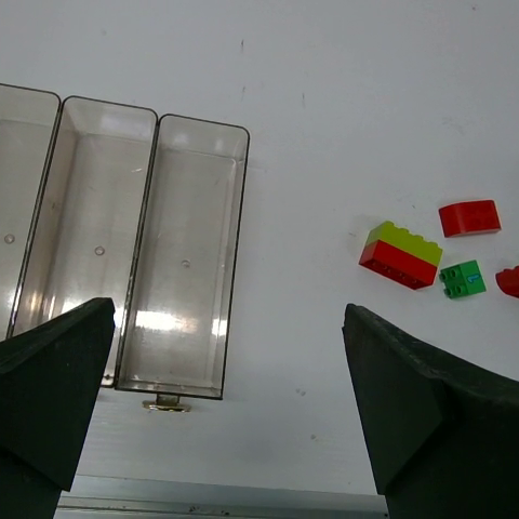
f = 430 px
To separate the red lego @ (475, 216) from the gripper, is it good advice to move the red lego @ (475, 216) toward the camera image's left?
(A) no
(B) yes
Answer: (A) no
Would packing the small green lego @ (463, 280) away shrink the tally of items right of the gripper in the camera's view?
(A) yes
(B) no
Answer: (A) yes
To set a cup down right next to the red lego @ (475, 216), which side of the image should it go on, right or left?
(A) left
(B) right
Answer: (B) right
